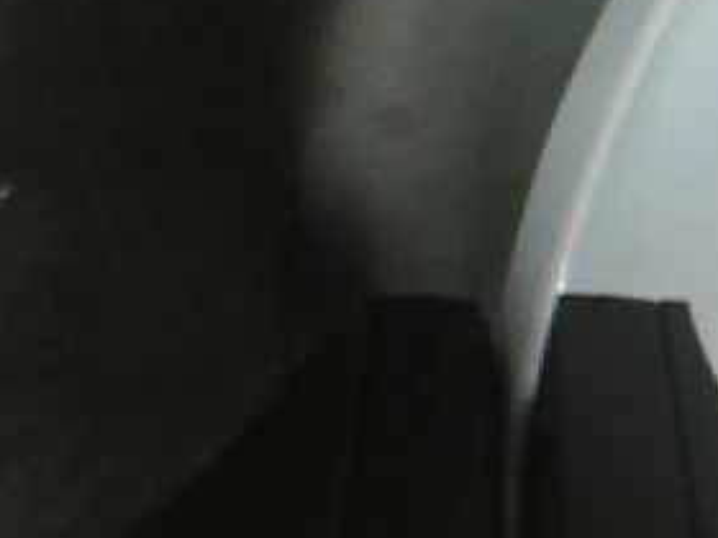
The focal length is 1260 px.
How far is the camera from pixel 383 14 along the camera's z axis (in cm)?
13.4

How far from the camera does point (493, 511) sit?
8.5 cm

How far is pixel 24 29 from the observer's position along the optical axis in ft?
0.400

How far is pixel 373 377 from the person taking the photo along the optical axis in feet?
0.315

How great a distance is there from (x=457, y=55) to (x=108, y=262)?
1.69 inches

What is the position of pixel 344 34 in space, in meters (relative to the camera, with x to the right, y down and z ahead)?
(-0.002, -0.025, 0.133)

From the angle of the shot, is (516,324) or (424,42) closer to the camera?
(516,324)

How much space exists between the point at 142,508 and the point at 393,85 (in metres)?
0.051

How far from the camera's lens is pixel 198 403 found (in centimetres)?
13.8

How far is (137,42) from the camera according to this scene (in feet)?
0.412

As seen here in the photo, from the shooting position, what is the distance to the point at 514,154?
0.470 ft

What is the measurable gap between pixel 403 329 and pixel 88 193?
0.134 feet

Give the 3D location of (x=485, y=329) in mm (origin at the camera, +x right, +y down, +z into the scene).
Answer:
(10, 5, 104)

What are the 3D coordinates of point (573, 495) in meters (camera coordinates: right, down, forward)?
(0.014, 0.014, 0.082)

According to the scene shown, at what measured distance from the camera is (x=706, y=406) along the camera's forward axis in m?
0.093

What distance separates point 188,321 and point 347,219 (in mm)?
20

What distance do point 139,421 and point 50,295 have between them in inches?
0.65

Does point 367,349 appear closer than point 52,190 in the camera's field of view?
Yes

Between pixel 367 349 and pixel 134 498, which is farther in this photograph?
pixel 134 498

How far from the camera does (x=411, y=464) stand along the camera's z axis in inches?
3.45
